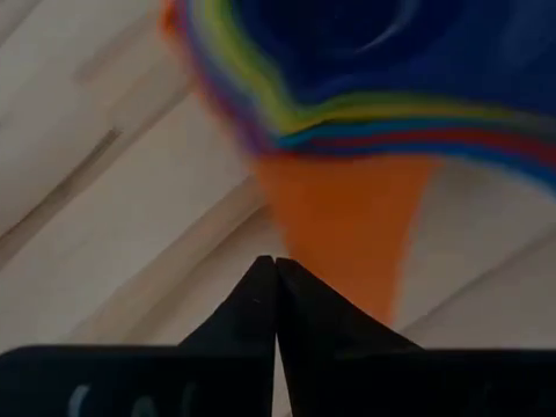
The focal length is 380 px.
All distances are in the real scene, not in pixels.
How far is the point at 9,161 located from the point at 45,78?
4.1 centimetres

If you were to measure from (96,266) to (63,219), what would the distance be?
0.026 m

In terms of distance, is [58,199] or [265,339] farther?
[58,199]

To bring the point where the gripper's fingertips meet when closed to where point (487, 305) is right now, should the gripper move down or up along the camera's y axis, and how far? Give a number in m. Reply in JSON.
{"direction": "down", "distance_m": 0.020}

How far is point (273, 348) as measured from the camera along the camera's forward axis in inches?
2.47

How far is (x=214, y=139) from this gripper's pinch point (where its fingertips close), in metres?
0.072

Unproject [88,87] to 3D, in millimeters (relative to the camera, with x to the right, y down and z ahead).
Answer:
(-81, -52, 153)

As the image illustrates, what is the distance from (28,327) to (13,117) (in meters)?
0.098

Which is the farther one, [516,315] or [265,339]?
[516,315]

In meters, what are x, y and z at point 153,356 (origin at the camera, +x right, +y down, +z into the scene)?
(-0.011, 0.014, 0.033)

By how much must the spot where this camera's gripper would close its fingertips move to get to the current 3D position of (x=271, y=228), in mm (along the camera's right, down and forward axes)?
(-3, -12, 50)

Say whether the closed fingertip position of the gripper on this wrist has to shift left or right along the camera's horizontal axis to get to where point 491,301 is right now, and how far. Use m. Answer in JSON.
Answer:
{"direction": "right", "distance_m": 0.088}

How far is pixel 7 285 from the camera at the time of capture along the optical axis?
0.540 ft

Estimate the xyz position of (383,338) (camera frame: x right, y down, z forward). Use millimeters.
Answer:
(17, 22, 63)

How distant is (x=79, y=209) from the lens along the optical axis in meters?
0.160

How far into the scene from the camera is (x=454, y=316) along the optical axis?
164mm

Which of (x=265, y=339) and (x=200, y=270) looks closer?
(x=265, y=339)

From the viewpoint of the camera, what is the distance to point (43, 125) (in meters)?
0.155

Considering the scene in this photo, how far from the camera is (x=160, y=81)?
0.500 ft

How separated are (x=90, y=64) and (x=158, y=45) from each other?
3.0 centimetres

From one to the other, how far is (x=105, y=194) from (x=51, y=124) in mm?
38

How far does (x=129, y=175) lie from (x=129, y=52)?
0.167 feet

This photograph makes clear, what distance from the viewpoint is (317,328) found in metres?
0.067

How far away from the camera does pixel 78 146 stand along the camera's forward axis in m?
0.156

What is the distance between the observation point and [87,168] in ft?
0.516
